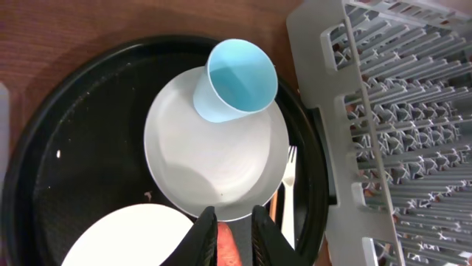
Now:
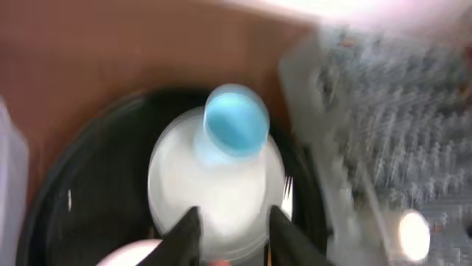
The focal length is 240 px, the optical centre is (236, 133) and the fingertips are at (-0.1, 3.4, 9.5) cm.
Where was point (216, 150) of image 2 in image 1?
[219, 103]
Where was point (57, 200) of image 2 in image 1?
[44, 151]
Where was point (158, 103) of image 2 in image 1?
[156, 52]
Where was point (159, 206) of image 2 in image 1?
[157, 164]
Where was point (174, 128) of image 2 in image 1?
[173, 81]
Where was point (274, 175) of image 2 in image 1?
[279, 138]
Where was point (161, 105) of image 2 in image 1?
[158, 54]
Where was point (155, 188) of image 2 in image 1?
[152, 147]
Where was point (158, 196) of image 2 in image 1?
[156, 158]
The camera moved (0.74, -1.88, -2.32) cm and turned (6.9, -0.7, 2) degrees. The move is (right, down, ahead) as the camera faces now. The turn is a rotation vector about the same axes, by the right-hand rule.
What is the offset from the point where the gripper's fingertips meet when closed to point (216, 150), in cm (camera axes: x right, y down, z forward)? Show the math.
Match in image 1: (219, 103)
Lens distortion: small
Corrected for the turn = (219, 103) rotated by (-6.9, 0.7, -2) degrees = (222, 133)
Parallax in y = 133 - 150 = -17 px
Pixels from centre = 133 - 133 = 0 px
Depth = (focal length * move down - pixels from centre * move ahead) / parallax = (240 * (-1.88) - 0 * (-2.32)) / (-17) = (-451.2 - 0) / (-17) = -451.2 / (-17) = 26.5 cm
Right of the camera = (x - centre x) * depth / focal length = (216 - 236) * 26.5 / 240 = -2.2 cm
Down from the camera = (y - centre y) * depth / focal length = (150 - 133) * 26.5 / 240 = 1.9 cm
Offset = (right, down, depth) - fingertips = (-2.2, 1.9, 26.5) - (-0.1, 3.4, 9.5) = (-2.1, -1.5, 17.0) cm
Between the fingers? no
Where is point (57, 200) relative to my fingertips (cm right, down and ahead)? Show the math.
Match in image 1: (44, 151)
Lens distortion: small, but the point shifts too little to triangulate reliably
Depth ≈ 24.7 cm
Right of the camera ≈ -18.6 cm
Down from the camera ≈ 7.0 cm
Offset = (right, down, depth) - fingertips = (-18.6, 7.0, 24.7) - (-0.1, 3.4, 9.5) = (-18.5, 3.6, 15.2) cm
Between the fingers? no
